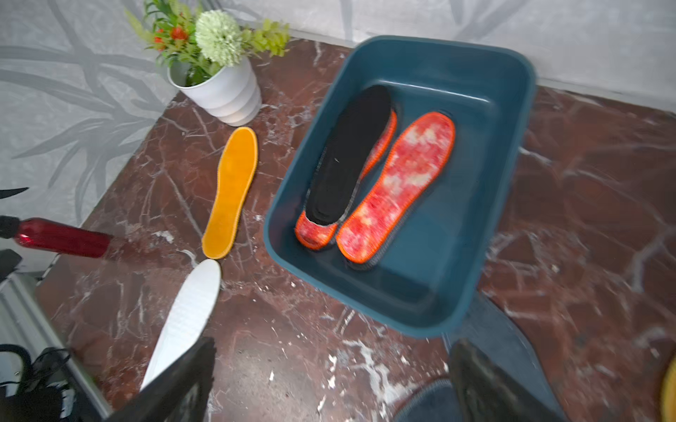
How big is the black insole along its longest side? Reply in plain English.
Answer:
Somewhere around 0.232 meters.
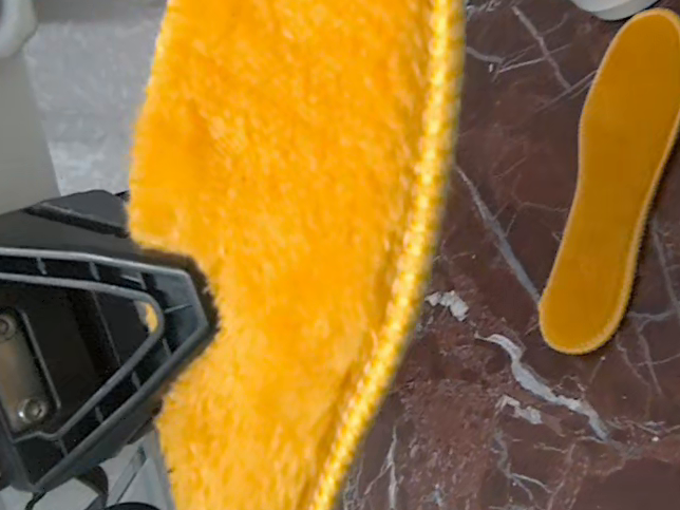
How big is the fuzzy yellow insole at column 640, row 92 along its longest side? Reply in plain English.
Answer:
Somewhere around 0.234 meters.
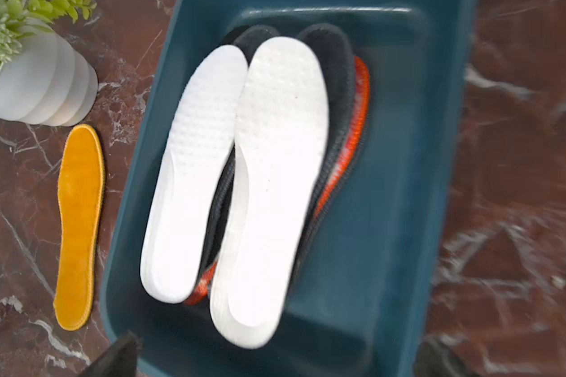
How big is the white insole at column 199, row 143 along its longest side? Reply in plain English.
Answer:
Somewhere around 0.229 meters.
